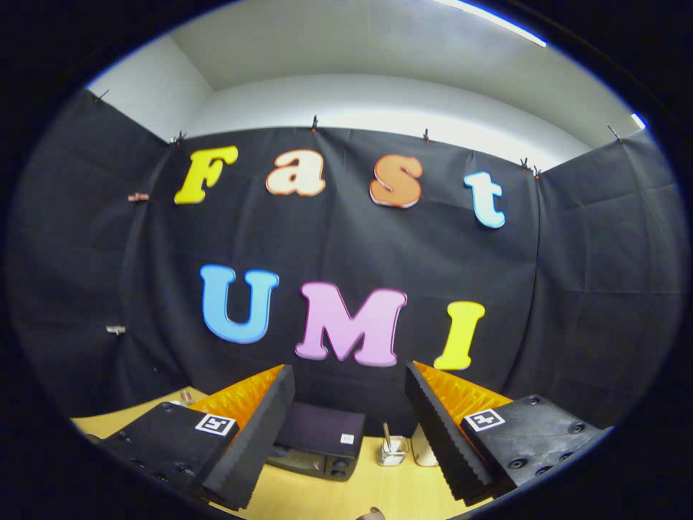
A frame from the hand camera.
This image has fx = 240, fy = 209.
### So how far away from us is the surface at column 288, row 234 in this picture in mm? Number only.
819

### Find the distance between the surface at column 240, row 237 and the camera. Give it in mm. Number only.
816

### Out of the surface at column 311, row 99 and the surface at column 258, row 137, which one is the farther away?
surface at column 311, row 99

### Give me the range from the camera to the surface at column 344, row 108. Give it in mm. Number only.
1185

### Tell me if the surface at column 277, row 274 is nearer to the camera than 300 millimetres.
No

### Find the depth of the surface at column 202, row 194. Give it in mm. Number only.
859

